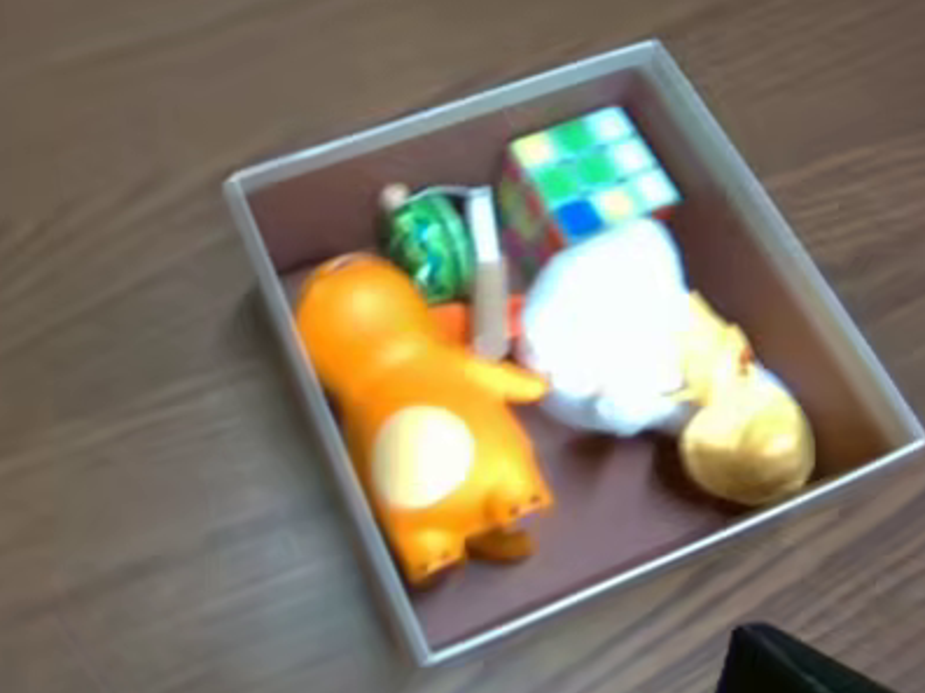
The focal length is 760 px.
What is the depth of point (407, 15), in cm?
44.2
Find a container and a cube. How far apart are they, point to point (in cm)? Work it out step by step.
Container: at (629, 521), depth ≈ 33.8 cm
Cube: at (582, 180), depth ≈ 33.8 cm
Offset across the image ≈ 15.4 cm
Depth offset = 33.8 - 33.8 = 0.0 cm
Straight-line distance = sqrt(offset across the image^2 + depth offset^2) = sqrt(15.4^2 + 0.0^2) = 15.4 cm
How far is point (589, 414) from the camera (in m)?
0.314
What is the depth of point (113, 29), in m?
0.436
